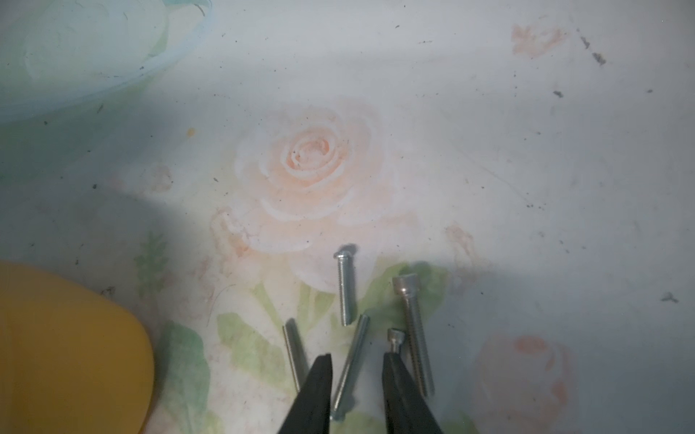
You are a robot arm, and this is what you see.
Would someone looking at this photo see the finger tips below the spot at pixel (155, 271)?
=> yes
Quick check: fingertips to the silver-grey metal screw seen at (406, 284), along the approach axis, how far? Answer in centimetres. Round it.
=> 3 centimetres
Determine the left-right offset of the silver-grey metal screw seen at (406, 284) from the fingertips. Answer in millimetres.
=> right by 26 millimetres
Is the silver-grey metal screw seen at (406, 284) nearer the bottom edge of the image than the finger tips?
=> no
